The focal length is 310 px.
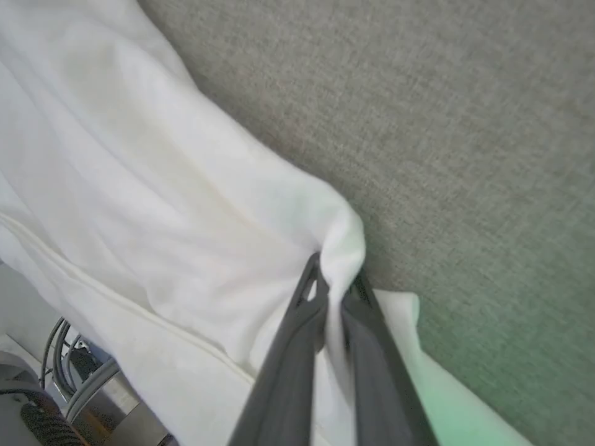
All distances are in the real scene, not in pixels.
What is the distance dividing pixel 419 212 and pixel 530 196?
0.028 metres

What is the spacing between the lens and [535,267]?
2.81 inches

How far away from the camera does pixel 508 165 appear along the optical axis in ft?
0.231

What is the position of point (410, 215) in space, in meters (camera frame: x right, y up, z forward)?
(0.032, 0.002, 0.085)

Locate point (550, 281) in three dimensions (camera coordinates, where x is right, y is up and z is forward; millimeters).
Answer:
(65, -15, 70)

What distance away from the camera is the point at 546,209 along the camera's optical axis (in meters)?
0.068

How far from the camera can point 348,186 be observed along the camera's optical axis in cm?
9.1

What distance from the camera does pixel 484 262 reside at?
0.078 m

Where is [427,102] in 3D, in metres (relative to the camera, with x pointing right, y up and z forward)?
(0.034, 0.032, 0.077)

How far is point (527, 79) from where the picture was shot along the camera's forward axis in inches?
2.58

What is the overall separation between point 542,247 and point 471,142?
0.106 ft

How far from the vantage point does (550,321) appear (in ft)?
0.240

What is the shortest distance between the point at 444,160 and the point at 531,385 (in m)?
0.068

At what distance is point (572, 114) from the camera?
0.206ft

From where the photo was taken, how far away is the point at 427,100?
0.252 feet

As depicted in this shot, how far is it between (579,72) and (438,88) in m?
0.032

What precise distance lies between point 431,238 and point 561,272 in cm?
3.3
